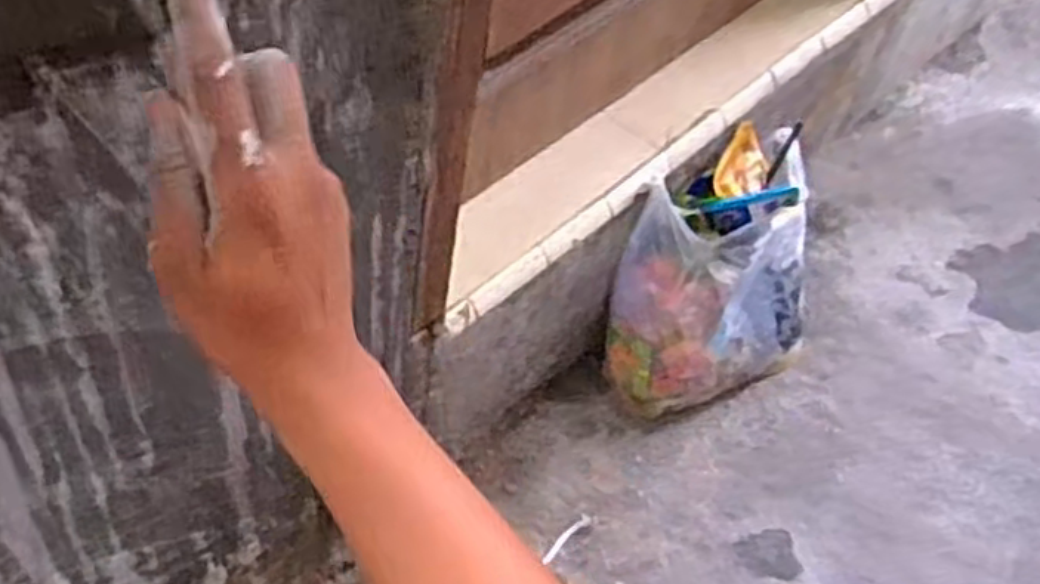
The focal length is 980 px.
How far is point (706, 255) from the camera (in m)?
1.084
